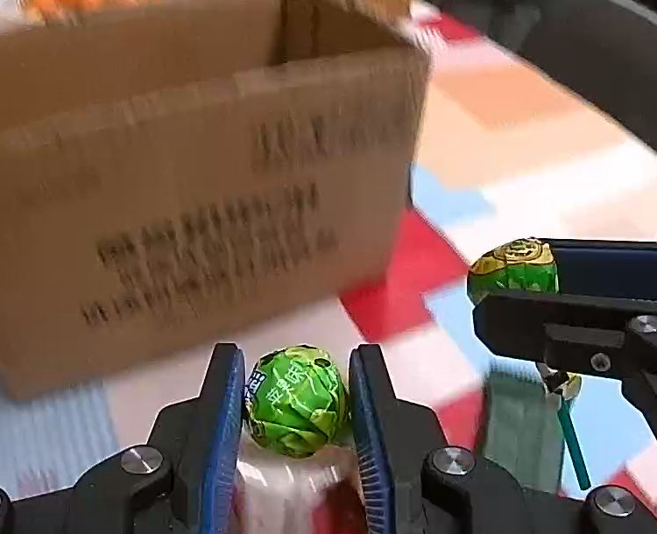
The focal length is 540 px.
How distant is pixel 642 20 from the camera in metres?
0.57

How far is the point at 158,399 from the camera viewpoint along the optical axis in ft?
0.86

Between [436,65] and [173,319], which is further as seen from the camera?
[436,65]

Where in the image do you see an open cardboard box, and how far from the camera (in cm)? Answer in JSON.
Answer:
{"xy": [172, 189], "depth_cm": 20.4}

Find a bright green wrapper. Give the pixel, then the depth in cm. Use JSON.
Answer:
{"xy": [297, 400], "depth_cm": 10.8}

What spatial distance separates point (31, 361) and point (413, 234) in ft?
0.83

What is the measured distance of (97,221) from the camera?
19.5 cm

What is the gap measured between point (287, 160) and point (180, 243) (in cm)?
5.8

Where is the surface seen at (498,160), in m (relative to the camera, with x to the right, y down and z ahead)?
(0.148, -0.090, 0.446)

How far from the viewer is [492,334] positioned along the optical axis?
13.7 cm

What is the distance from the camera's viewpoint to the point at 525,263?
0.15m

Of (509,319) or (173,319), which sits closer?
(509,319)

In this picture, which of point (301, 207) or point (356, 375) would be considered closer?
point (356, 375)

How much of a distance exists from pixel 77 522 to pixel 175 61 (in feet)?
0.98

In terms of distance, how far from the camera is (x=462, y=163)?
1.432ft

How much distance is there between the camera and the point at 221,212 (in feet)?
0.74

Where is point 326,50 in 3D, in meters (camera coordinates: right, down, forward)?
(0.000, -0.131, 0.307)

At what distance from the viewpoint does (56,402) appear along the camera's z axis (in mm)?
250

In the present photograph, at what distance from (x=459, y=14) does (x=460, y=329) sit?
1914 mm
